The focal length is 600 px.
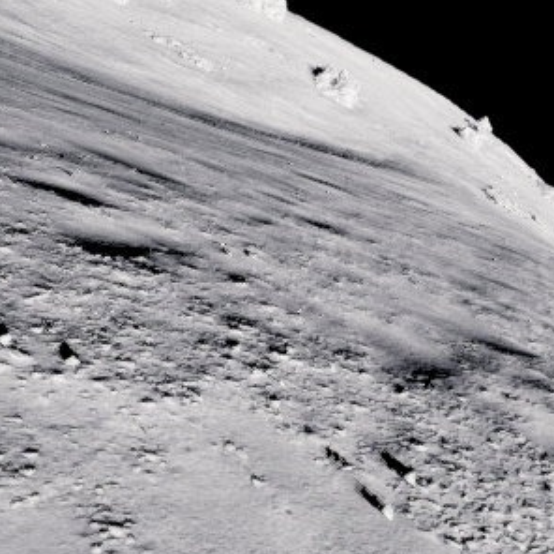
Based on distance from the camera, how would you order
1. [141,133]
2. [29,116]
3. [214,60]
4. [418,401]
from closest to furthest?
[418,401] → [29,116] → [141,133] → [214,60]

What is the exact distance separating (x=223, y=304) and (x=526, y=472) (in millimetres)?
2006

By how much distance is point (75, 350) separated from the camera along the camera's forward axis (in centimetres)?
268

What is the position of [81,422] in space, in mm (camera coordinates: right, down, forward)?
(-654, 493, 2256)

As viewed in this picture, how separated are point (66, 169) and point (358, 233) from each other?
13.8 feet

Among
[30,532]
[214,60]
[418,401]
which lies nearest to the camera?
[30,532]

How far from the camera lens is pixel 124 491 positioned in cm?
201

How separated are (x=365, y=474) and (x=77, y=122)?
7036 millimetres

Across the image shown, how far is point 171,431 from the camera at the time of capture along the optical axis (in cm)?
239

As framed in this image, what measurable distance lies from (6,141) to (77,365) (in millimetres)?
3739

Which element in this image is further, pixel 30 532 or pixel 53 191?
pixel 53 191

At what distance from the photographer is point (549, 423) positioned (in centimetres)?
397

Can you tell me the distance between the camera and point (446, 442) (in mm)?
3132

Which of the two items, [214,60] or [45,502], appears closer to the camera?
[45,502]

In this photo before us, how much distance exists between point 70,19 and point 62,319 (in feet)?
151

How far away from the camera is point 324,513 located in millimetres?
2237

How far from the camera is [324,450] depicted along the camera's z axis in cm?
264

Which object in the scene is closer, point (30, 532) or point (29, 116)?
point (30, 532)

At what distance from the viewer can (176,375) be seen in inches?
110

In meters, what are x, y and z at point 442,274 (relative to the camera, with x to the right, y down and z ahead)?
(2.29, -0.05, 7.93)

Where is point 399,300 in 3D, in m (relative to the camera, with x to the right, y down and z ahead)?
(1.20, 0.21, 5.64)

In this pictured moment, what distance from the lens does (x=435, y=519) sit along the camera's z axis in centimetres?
244

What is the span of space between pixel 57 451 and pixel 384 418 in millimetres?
1653
